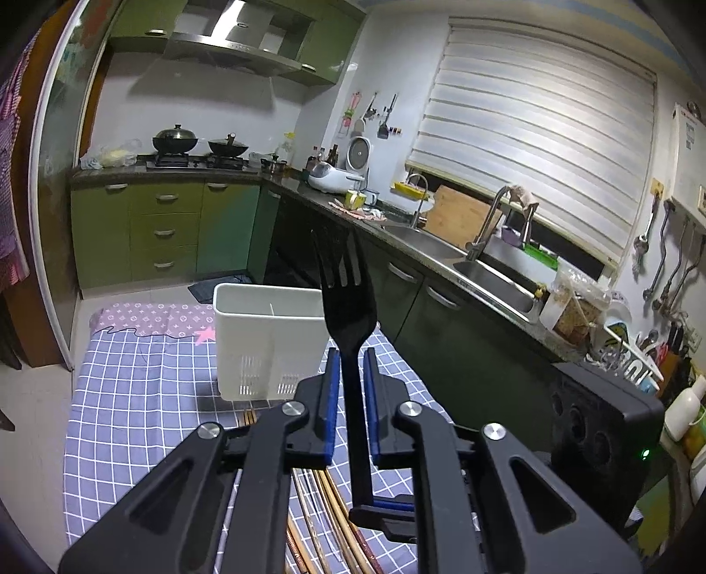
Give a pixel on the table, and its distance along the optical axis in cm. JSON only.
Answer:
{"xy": [141, 398], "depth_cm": 27.3}

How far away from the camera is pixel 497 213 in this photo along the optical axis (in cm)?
116.1

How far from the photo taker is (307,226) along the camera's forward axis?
1.356 m

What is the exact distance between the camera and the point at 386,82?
59.46 inches

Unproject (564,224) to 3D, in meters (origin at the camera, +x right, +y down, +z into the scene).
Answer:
(1.044, -0.319, 0.989)

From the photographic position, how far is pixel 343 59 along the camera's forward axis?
1.575 meters

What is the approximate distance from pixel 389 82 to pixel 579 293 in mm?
1777

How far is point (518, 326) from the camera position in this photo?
69.8 centimetres

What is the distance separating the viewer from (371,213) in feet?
4.383

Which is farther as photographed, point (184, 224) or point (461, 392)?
point (184, 224)

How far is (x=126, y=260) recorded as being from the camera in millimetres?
1257

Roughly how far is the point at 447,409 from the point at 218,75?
8.213 ft

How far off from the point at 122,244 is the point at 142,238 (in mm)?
142

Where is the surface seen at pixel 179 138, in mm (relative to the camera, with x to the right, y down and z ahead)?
(-1043, -928, 1229)

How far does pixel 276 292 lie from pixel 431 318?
27.67 inches

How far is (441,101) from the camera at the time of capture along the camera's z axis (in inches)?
52.75

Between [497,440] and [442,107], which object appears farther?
[442,107]

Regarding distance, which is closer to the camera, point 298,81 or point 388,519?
point 388,519
